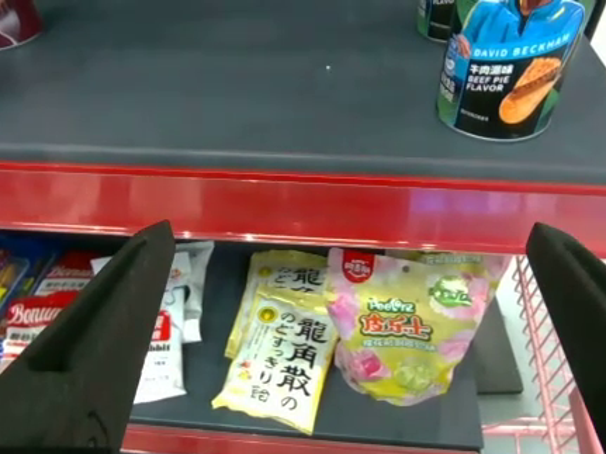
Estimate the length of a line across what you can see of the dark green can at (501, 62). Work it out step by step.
Real size ≈ 5.7 cm
Edges: (447, 51), (560, 76)
Apparent size = √((560 - 447)² + (76 - 51)²) = 116 px
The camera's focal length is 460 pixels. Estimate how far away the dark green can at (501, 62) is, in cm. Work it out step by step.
Depth = focal length × real size / apparent size = 460 × 5.7 / 116 = 22.6 cm
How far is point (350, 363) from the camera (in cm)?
56.3
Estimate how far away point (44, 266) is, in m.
0.731
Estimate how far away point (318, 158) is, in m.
0.249
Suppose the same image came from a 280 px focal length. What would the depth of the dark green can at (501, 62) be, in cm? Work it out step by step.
Depth = focal length × real size / apparent size = 280 × 5.7 / 116 = 13.8 cm
